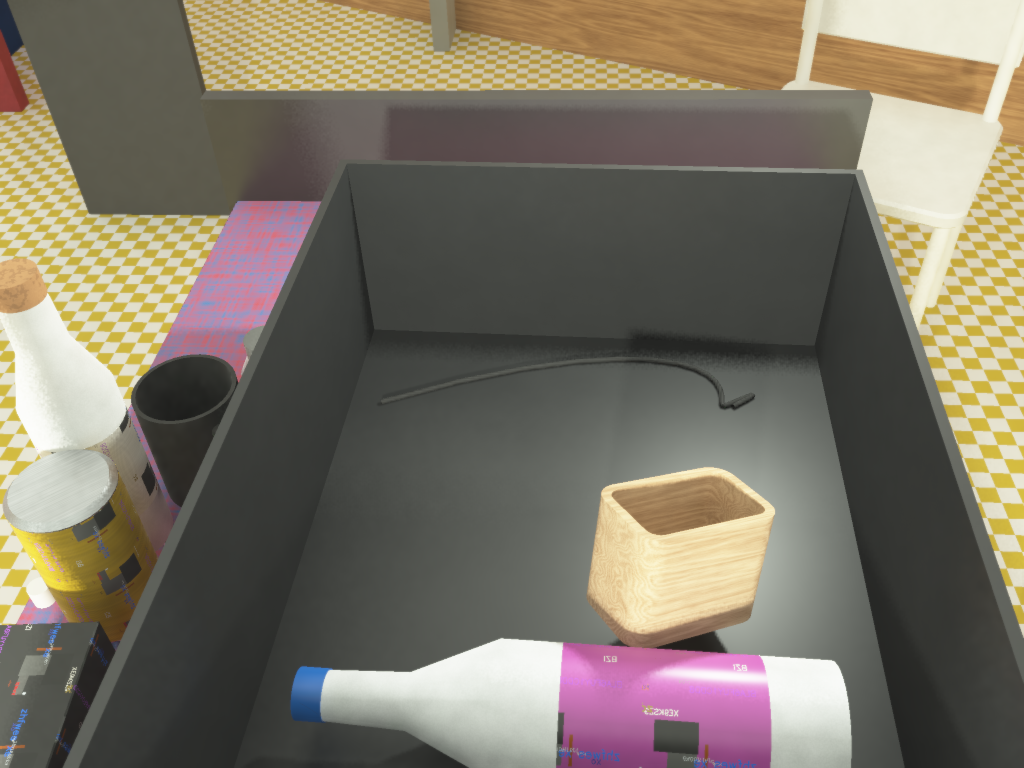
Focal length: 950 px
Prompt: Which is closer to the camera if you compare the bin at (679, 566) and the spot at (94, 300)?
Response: the bin at (679, 566)

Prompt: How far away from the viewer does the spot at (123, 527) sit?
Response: roughly 582 mm

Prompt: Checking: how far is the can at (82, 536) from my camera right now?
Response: roughly 558 mm

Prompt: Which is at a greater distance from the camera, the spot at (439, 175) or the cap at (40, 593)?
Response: the spot at (439, 175)

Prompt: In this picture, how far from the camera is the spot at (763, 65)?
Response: roughly 2967 mm

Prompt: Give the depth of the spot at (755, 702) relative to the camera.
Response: roughly 497 mm

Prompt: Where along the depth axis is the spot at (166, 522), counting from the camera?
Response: roughly 687 mm

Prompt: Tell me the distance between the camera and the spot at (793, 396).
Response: roughly 776 mm

